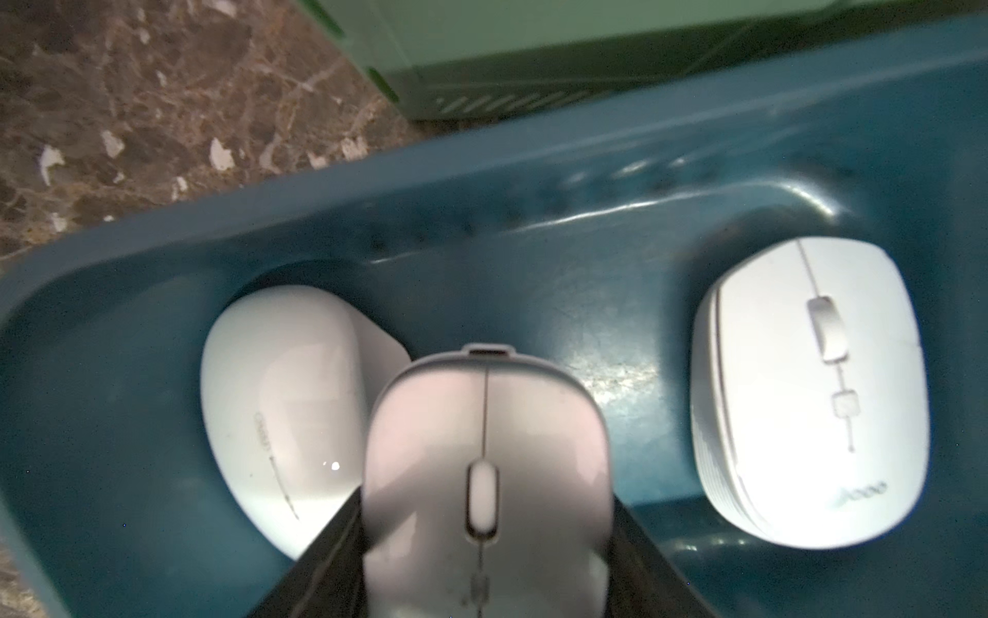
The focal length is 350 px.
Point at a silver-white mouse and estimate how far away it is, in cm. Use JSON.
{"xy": [489, 498], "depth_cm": 6.9}
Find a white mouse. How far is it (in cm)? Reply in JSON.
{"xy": [808, 389], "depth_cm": 9.9}
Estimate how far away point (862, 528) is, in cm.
10.0
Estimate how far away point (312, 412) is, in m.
0.10
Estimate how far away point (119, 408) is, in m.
0.09
